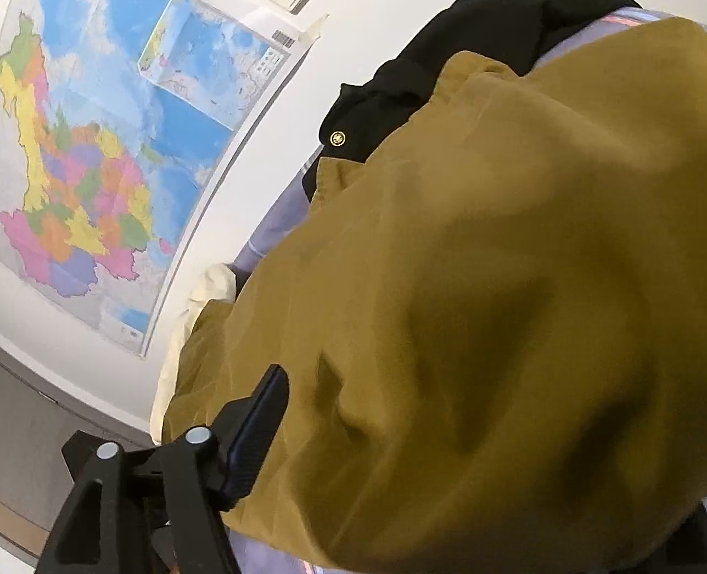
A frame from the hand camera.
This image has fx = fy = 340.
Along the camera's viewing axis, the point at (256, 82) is 37 centimetres out.
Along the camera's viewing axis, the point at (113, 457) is 7 centimetres out.
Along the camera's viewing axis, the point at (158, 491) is 7 centimetres out.
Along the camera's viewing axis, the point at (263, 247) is 55 centimetres out.
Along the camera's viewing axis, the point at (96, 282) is 62 centimetres out.
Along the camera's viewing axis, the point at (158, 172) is 45 centimetres out.
